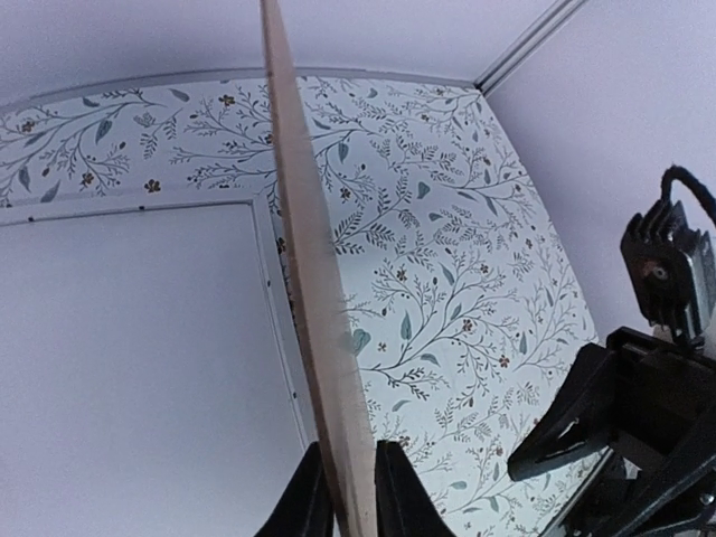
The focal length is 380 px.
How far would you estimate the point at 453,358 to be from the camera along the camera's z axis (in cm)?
42.1

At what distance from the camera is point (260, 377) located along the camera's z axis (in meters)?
0.32

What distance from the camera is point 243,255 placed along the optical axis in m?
0.35

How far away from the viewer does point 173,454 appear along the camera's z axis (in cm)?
26.6

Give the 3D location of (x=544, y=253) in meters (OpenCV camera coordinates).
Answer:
(0.310, -0.016, 0.573)

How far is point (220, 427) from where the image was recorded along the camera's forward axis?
292 millimetres

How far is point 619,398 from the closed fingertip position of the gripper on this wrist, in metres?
0.16

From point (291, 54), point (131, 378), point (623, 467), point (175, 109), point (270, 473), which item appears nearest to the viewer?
point (131, 378)

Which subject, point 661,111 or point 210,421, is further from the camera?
point 661,111

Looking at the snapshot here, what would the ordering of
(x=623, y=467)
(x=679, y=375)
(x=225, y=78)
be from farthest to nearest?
(x=623, y=467), (x=225, y=78), (x=679, y=375)

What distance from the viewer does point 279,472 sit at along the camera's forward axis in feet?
0.98

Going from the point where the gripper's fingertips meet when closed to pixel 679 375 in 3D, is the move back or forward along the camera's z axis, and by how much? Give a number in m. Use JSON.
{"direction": "forward", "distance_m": 0.032}

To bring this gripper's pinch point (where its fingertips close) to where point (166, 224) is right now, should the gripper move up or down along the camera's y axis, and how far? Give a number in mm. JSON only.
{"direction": "up", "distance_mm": 89}

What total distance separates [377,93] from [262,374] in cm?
42.0

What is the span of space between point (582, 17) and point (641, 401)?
2.187 ft

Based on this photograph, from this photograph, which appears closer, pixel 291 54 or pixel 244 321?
pixel 244 321

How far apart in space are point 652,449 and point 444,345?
288 millimetres

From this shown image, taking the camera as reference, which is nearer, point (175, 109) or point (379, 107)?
point (175, 109)

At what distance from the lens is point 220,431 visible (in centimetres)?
29.1

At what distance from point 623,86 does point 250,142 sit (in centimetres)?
59.3

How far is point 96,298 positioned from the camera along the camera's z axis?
27.9 cm

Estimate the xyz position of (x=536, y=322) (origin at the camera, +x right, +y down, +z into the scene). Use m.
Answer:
(0.265, 0.086, 0.509)

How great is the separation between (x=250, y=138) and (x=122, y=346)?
0.26 meters

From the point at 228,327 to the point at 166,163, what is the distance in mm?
179

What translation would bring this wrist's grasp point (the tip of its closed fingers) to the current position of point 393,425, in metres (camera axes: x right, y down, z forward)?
(0.039, 0.112, 0.268)

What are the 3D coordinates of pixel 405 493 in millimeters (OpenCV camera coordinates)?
(10, 46, 66)

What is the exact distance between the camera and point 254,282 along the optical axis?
0.35m
